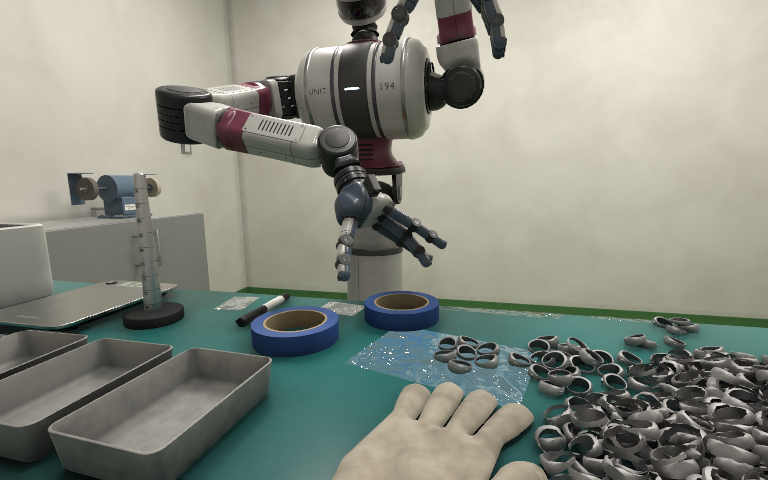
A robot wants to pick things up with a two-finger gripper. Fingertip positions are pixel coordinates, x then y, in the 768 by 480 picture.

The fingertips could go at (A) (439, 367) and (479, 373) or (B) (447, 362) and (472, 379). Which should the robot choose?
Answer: A

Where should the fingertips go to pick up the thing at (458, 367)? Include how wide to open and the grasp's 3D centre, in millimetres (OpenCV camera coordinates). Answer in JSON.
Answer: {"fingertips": [[429, 365], [490, 375]], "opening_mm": 65, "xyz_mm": [80, 140, 406]}

